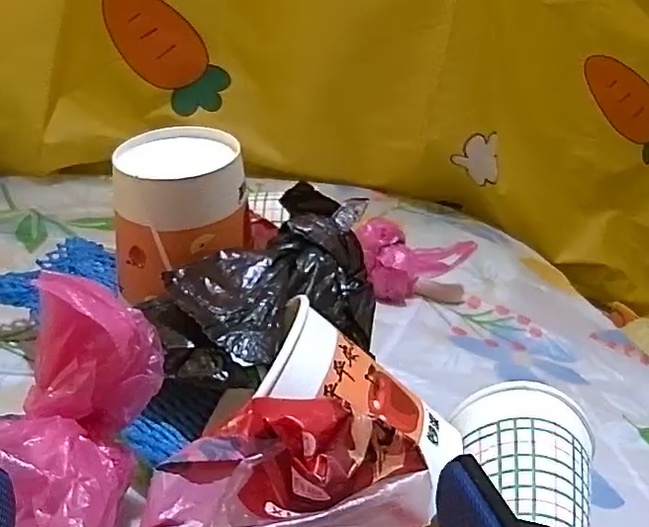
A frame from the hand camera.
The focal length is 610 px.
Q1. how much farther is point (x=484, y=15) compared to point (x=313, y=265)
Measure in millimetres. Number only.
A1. 285

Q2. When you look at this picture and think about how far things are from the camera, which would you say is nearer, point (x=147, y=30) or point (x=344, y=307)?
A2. point (x=344, y=307)

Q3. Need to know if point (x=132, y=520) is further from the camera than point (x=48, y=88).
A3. no

